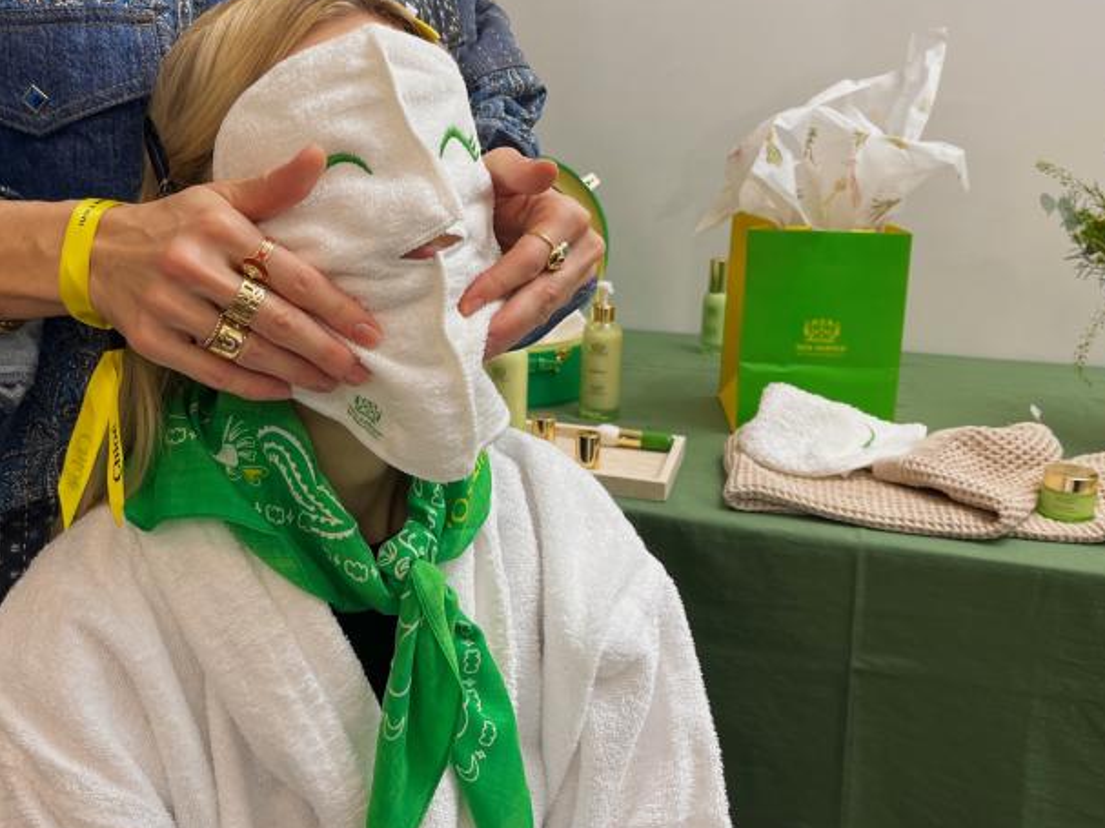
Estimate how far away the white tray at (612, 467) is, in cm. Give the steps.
Opposite edges: (553, 441), (684, 456)
Physical size ≈ 16.1 cm
Size in the image = sqrt((684 - 553)^2 + (456 - 441)^2) = 132 px
Focal length ≈ 1250 px
Depth = focal length * physical size / size in the image = 1250 * 16.1 / 132 = 152.5 cm
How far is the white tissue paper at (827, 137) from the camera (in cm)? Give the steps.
Opposite edges: (699, 229), (945, 34)
Physical size ≈ 40.3 cm
Size in the image = sqrt((945 - 699)^2 + (229 - 34)^2) = 314 px
Depth = focal length * physical size / size in the image = 1250 * 40.3 / 314 = 160.4 cm
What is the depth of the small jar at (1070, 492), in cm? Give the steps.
Opposite edges: (1037, 492), (1098, 492)
Physical size ≈ 6.8 cm
Size in the image = 1098 - 1037 = 61 px
Depth = focal length * physical size / size in the image = 1250 * 6.8 / 61 = 139.3 cm
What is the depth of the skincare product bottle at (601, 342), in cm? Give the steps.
Opposite edges: (605, 280), (599, 422)
Physical size ≈ 19.9 cm
Size in the image = sqrt((605 - 599)^2 + (422 - 280)^2) = 142 px
Depth = focal length * physical size / size in the image = 1250 * 19.9 / 142 = 175.2 cm
